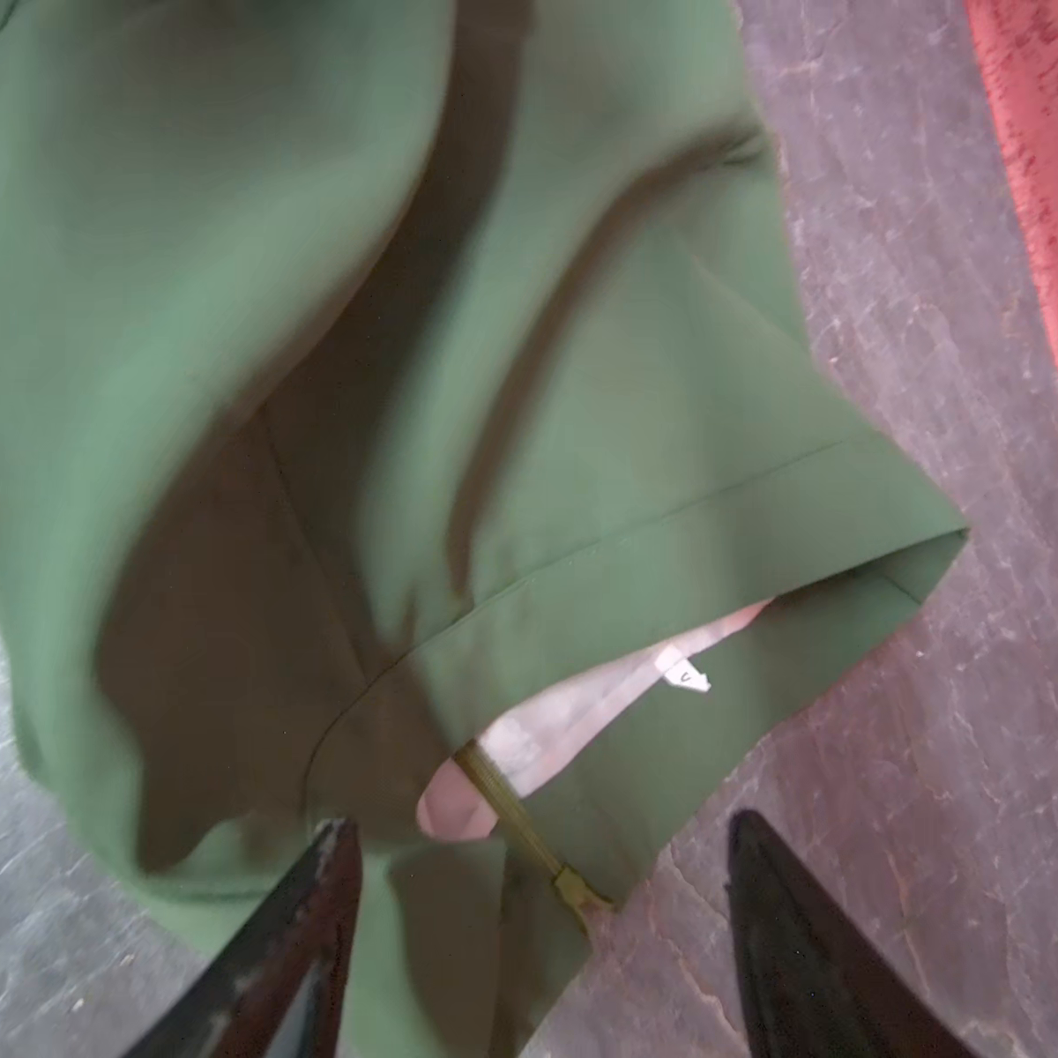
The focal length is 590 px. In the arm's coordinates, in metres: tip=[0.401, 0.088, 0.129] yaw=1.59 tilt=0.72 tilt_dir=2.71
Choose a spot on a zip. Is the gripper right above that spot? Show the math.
Zip: pixel (515, 815)
Where the gripper would land: (427, 744)
Gap right in the picture ≈ 0.034 m
Gap up in the picture ≈ -0.026 m
Picture right, in the arm's axes = (cos(yaw), sin(yaw)) = (cos(1.59), sin(1.59)) = (-0.019, 1.000)
Picture up, in the arm's axes = (-sin(yaw), cos(yaw)) = (-1.000, -0.019)
Move = gap right * picture right + gap up * picture up = 0.034 * (-0.019, 1.000) + (-0.026) * (-1.000, -0.019) = (0.025, 0.034) m
New position = tip + move = (0.401, 0.088) + (0.025, 0.034) = (0.426, 0.122) m
Distance to move = sqrt(0.025^2 + 0.034^2) = 0.042 m
Lined up (within 0.02 m)? 0.042 >= 0.02, so no
